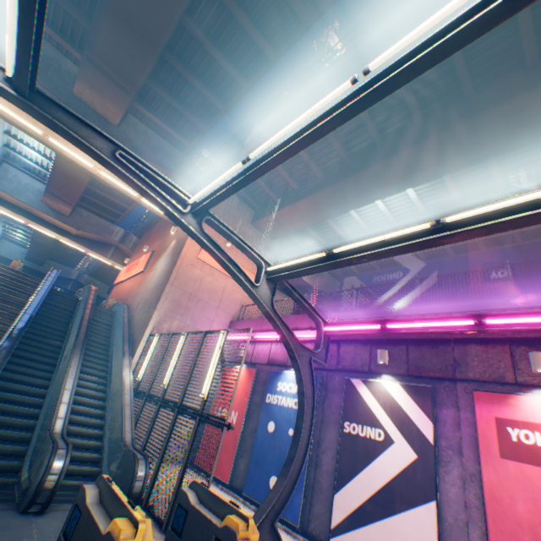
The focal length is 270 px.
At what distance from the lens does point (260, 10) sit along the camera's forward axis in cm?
998

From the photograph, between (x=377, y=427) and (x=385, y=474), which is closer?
(x=385, y=474)

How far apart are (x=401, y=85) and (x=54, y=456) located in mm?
9386

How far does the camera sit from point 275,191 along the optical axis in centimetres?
1752

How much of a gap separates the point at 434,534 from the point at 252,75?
1635cm

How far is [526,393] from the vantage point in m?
6.03

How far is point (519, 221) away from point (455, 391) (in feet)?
16.1

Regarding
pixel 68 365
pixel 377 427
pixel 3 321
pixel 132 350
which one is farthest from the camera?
pixel 132 350

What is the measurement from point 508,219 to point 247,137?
15595mm

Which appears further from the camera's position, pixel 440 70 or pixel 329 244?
pixel 329 244

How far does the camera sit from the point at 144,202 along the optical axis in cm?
1672

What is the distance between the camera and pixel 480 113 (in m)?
9.75

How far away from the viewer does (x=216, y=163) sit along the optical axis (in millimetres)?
19156

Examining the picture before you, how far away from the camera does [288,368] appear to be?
441 inches

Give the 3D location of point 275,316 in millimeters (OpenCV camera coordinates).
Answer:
(165, 1384, 8125)

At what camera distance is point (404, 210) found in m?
16.4

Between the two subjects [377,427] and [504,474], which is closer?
[504,474]

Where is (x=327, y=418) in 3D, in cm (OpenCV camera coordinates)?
(190, 494, 902)

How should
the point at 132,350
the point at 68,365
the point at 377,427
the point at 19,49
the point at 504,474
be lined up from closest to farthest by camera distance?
the point at 19,49 < the point at 504,474 < the point at 377,427 < the point at 68,365 < the point at 132,350

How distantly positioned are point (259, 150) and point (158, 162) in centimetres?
1256

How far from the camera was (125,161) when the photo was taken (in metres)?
5.77

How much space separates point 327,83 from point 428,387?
12.6m

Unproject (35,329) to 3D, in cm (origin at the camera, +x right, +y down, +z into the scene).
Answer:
(-979, 245, 1129)
